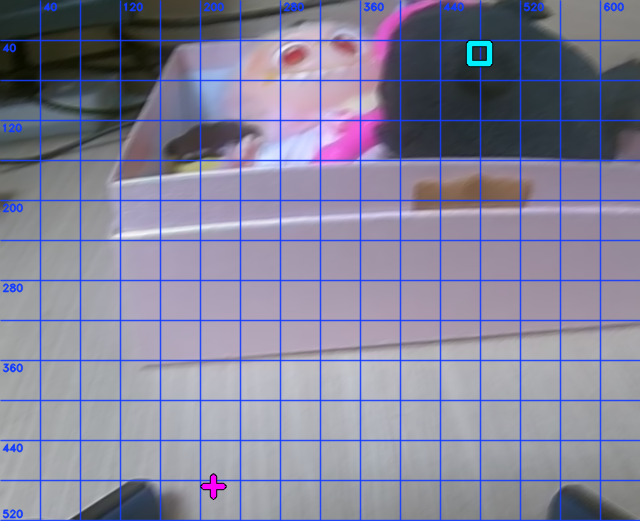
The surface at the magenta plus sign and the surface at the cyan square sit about 0.149 m from each other.
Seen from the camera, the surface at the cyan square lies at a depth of 0.174 m.
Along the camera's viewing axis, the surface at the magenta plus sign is 0.158 m out.
